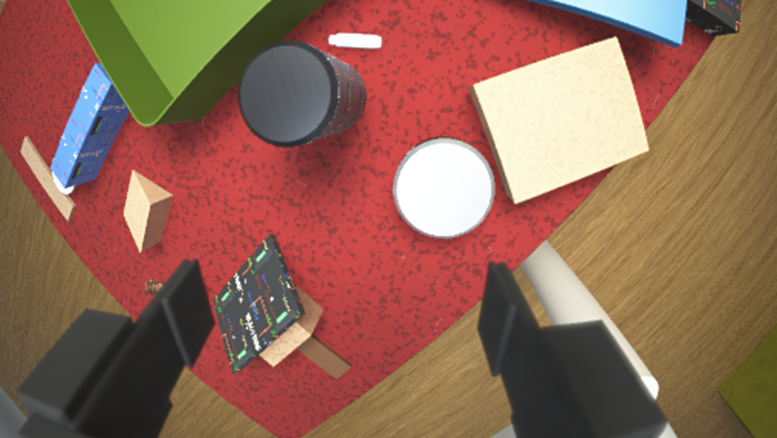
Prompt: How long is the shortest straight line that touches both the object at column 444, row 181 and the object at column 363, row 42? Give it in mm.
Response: 90 mm

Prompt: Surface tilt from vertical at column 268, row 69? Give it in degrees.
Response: 90°

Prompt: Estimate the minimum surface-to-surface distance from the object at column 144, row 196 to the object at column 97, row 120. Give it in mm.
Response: 45 mm

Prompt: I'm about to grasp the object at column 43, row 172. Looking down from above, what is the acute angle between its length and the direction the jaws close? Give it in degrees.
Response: 43°

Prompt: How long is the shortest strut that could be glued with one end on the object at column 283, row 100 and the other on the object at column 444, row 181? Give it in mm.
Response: 51 mm

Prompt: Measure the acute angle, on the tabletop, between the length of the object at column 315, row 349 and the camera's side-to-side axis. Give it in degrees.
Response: 42°

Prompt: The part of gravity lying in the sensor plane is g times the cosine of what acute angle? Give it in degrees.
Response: 72°

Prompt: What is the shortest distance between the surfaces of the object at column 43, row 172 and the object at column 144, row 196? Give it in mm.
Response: 101 mm

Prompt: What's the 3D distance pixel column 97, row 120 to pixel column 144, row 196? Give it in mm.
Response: 99 mm

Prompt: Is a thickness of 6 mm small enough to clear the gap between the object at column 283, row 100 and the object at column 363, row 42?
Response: yes

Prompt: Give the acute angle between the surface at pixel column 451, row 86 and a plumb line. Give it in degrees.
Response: 90°

